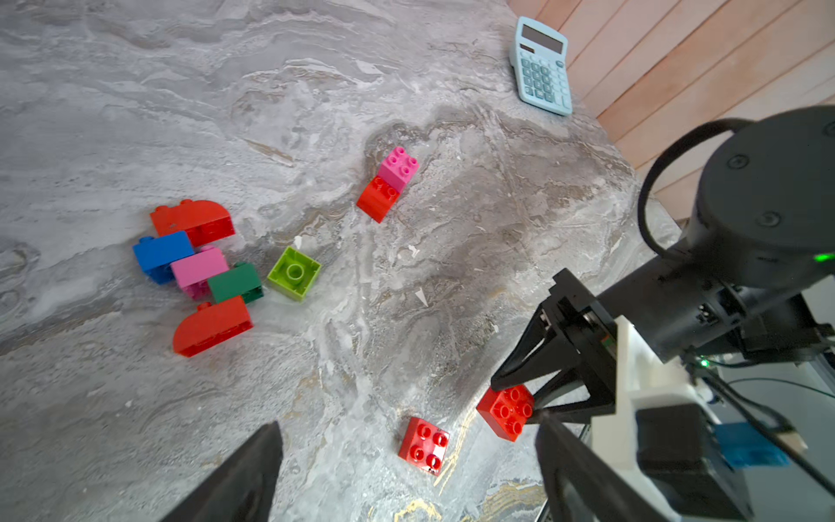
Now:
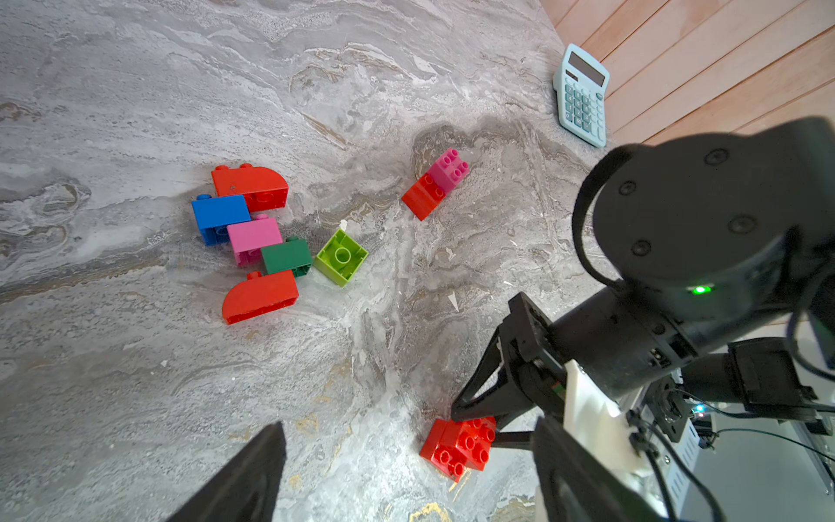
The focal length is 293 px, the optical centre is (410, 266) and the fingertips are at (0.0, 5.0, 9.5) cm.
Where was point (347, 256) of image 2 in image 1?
[300, 271]
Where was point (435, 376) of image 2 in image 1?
[409, 374]
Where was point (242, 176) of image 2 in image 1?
[181, 213]
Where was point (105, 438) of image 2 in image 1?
[78, 484]
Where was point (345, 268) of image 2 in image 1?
[302, 283]
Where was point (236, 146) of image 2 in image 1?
[180, 183]
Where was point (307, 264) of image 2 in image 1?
[258, 286]
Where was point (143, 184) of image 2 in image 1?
[91, 236]
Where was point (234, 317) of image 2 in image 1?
[189, 350]
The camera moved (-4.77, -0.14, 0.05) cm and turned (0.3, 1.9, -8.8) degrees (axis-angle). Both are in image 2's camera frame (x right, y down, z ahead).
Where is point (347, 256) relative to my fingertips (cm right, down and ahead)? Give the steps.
In image 1: (300, 271)
Lens distortion: small
Without the rotation = (300, 271) rotated by (-0.3, -1.9, 8.8) degrees = (289, 255)
Parallax in x = 289 - 347 = -58 px
Pixels from centre = 289 - 410 = -121 px
Depth = (focal length * move right - pixels from centre * move ahead) / parallax = (293 * (-4.77) - (-121) * 0.05) / (-58) = (-1397.61 - (-6.05)) / (-58) = -1391.56 / (-58) = 24.0 cm
Right of the camera = (x - centre x) * depth / focal length = (347 - 410) * 24.0 / 293 = -5.2 cm
Down from the camera = (y - centre y) * depth / focal length = (256 - 266) * 24.0 / 293 = -0.8 cm
Offset = (right, down, depth) - fingertips = (-5.2, -0.8, 24.0) - (0.0, 5.0, 9.5) = (-5.2, -5.8, 14.5) cm
Between the fingers? no
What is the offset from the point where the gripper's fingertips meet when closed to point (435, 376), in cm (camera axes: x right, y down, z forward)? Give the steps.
In image 1: (409, 374)
Lens distortion: small
Without the rotation = (409, 374) rotated by (-0.3, -1.9, 8.8) degrees = (383, 374)
Parallax in x = 383 - 435 = -52 px
Pixels from centre = 383 - 410 = -27 px
Depth = (focal length * move right - pixels from centre * move ahead) / parallax = (293 * (-4.77) - (-27) * 0.05) / (-52) = (-1397.61 - (-1.35)) / (-52) = -1396.26 / (-52) = 26.9 cm
Right of the camera: about 2.3 cm
Down from the camera: about 9.4 cm
Offset = (right, down, depth) - fingertips = (2.3, 9.4, 26.9) - (0.0, 5.0, 9.5) = (2.3, 4.4, 17.4) cm
Between the fingers? no
